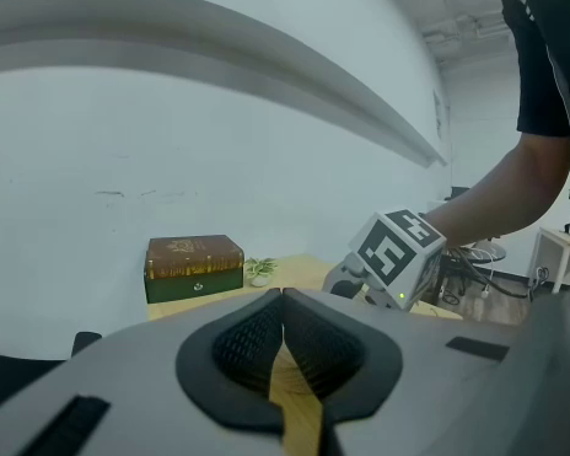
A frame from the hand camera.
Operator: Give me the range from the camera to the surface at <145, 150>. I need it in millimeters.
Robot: 381 millimeters.
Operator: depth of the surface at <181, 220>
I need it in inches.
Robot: 19.1 inches.
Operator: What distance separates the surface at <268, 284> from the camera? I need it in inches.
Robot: 20.9 inches.
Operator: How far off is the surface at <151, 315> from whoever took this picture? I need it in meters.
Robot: 0.326 meters.
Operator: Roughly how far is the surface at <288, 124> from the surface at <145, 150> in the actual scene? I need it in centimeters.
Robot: 48.4 centimeters.
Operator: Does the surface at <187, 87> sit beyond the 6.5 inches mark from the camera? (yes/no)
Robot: Yes.
